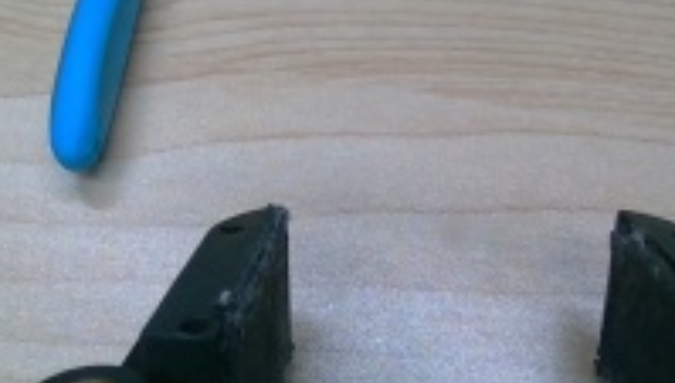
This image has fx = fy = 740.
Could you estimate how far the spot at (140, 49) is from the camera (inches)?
Roughly 5.7 in from the viewpoint.
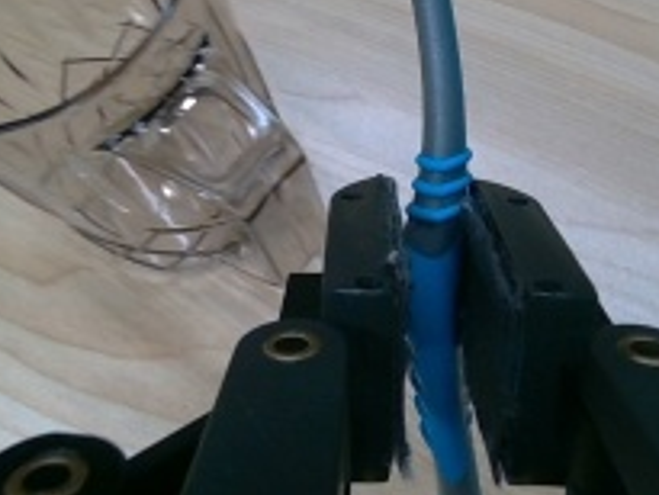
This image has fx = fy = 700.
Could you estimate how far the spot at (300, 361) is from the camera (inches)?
Roughly 2.8 in from the viewpoint.
